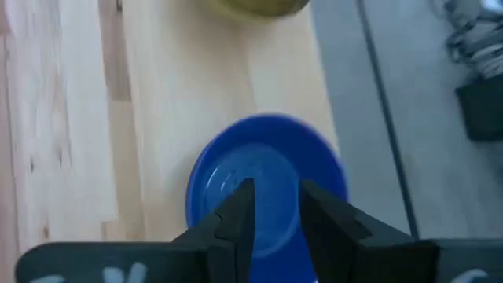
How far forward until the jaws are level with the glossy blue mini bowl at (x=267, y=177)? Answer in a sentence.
The approach-axis offset between the TCP and the glossy blue mini bowl at (x=267, y=177) is 9.2 cm.

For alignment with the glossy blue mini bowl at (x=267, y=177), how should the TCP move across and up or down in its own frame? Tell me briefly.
It's 0.1 cm right and 4.5 cm down.

